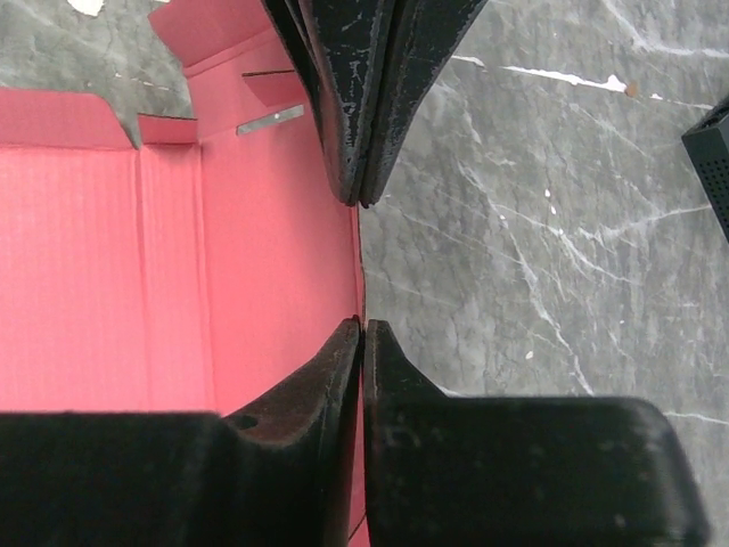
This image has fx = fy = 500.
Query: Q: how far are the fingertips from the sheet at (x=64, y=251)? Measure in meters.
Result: Around 0.126 metres to the sheet at (x=64, y=251).
